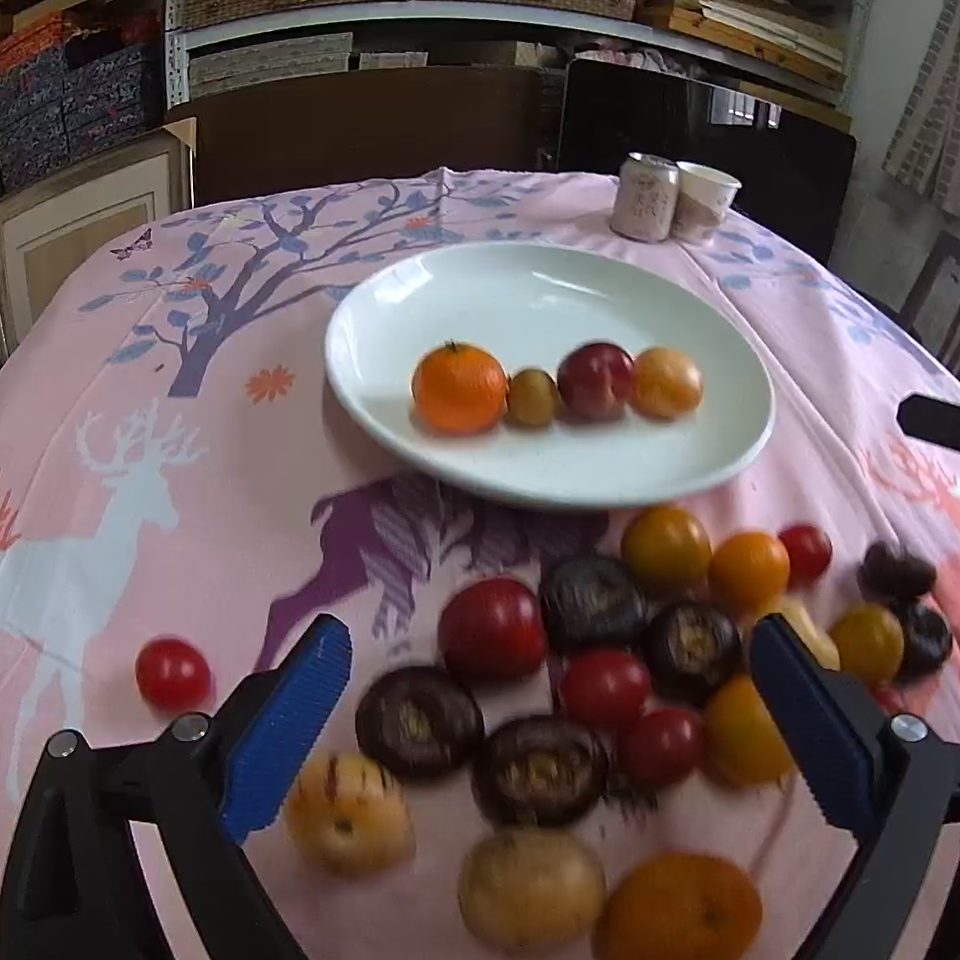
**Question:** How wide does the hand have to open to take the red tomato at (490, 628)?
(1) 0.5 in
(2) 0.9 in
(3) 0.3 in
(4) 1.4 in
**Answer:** 4

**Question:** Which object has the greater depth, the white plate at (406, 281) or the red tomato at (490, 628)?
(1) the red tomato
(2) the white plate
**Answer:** 2

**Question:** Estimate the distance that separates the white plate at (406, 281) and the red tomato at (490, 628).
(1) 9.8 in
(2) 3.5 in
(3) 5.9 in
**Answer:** 1

